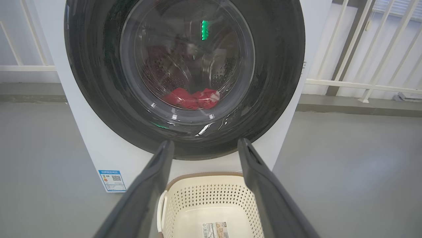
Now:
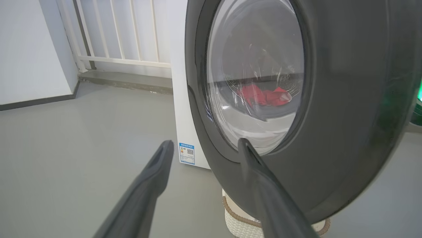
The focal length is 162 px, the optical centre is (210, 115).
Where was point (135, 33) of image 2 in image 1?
[32, 31]
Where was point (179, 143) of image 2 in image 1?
[99, 170]
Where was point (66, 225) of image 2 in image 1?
out of view
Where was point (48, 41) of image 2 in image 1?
out of view
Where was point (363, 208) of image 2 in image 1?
[302, 192]
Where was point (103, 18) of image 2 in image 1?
out of view
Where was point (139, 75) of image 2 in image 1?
[48, 84]
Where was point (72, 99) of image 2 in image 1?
out of view
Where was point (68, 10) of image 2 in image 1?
out of view
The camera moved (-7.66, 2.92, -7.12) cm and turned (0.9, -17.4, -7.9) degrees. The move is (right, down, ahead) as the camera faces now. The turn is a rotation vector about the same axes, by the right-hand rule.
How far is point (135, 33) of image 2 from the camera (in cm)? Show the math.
In image 1: (32, 31)
Lens distortion: too large to triangulate
Depth ≈ 112.7 cm
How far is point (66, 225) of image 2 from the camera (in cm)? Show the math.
In image 1: out of view, so can't triangulate
Depth ≈ 44.4 cm
